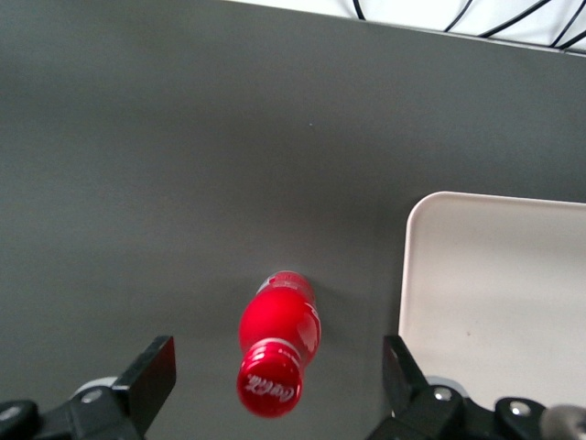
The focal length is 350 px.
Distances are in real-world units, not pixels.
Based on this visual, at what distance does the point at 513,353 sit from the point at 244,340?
280 mm

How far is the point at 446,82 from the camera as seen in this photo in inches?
13.38

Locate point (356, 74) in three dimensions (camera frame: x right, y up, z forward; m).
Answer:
(0.057, 0.141, 0.339)

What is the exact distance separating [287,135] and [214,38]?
11.9cm

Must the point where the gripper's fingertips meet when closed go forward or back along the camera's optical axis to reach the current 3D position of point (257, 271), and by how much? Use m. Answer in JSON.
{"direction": "forward", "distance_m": 0.175}

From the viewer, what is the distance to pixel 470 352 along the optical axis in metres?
0.328

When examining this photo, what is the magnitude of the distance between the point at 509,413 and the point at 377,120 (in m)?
0.291

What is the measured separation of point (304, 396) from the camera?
12.79 inches

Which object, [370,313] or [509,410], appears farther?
[370,313]

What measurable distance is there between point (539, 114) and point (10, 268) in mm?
525

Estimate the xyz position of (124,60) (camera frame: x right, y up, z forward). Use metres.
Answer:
(-0.166, 0.154, 0.337)

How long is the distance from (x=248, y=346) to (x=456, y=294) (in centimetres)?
23.5

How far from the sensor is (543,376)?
32.8 centimetres

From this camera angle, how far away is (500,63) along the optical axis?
34.1cm

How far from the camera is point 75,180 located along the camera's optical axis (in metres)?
0.331

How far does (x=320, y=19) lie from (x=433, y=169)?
181mm

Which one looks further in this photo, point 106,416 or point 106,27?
point 106,27

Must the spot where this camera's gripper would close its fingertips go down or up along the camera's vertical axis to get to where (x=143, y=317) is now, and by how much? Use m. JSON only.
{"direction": "down", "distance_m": 0.037}

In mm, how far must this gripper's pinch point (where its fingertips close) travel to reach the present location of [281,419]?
213

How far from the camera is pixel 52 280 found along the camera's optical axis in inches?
12.87

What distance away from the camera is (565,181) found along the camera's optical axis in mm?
337

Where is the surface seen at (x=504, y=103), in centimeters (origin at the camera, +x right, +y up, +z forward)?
(20.1, 11.4, 34.0)

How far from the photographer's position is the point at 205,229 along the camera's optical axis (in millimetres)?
331

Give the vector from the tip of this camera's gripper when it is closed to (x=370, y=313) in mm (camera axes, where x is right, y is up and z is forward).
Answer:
(78, -34, 174)
